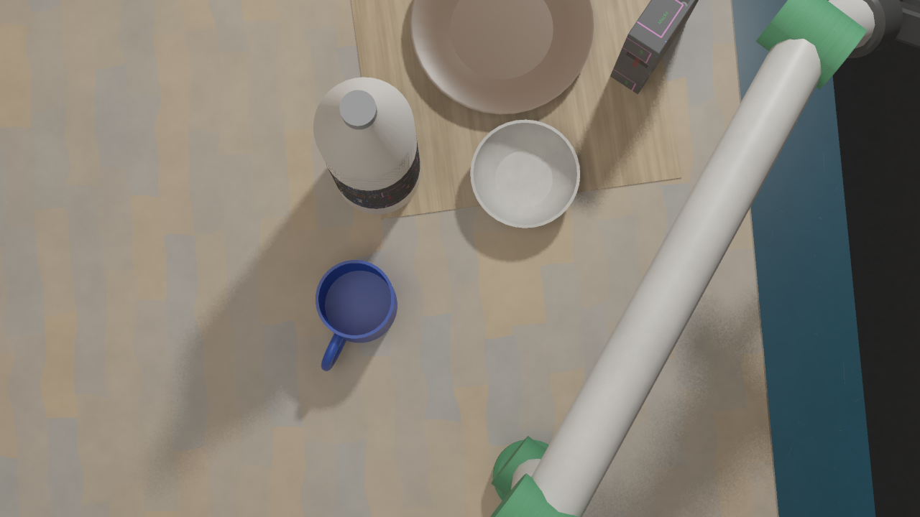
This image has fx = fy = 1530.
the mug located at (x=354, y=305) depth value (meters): 1.54
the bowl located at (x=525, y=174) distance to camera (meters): 1.55
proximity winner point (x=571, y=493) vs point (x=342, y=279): point (x=571, y=493)
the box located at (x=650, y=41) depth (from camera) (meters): 1.40
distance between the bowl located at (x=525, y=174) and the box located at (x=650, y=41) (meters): 0.22
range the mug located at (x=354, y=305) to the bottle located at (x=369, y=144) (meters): 0.29
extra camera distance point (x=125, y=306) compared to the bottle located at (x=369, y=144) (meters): 0.26
